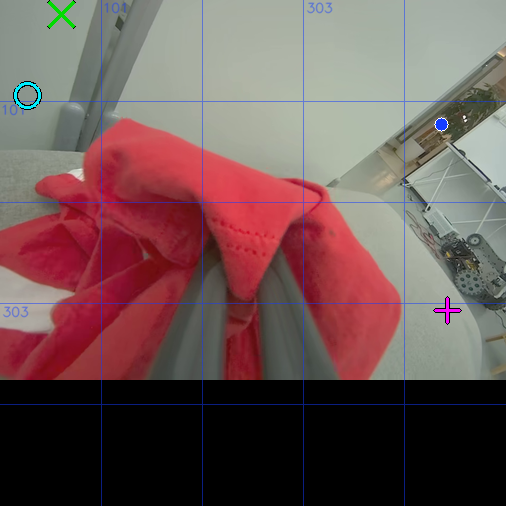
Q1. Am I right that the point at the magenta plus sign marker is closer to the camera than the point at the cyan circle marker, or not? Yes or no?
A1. no

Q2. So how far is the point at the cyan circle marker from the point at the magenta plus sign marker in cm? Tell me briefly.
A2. About 91.3 centimeters, straight-line.

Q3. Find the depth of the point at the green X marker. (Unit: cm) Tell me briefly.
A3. Estimated at 33.0 centimeters.

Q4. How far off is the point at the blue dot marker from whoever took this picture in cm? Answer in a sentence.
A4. Its depth is about 385.4 centimeters.

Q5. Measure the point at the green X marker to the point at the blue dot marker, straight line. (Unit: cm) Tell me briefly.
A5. Somewhere around 466.0 centimeters.

